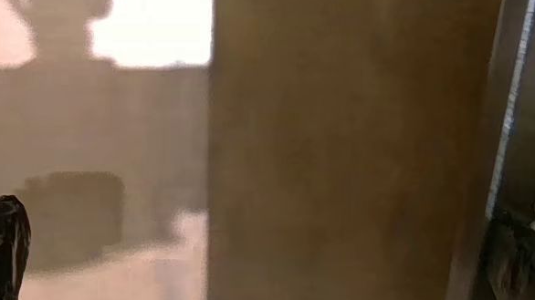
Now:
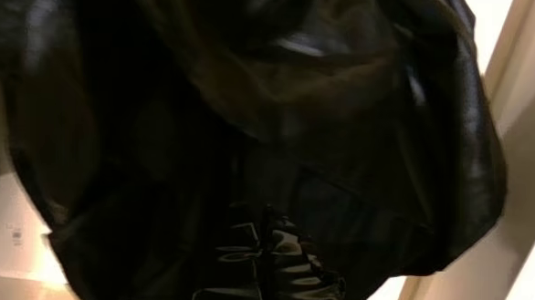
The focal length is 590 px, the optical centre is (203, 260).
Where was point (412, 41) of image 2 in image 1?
out of view
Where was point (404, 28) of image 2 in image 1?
out of view
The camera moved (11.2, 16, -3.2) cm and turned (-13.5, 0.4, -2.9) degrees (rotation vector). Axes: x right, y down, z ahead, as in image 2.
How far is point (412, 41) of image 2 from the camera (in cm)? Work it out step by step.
Match in image 1: out of view, so can't triangulate
Depth by eye ≈ 15.6 cm
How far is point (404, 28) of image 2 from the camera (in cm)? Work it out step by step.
Match in image 1: out of view, so can't triangulate
Depth by eye ≈ 15.4 cm
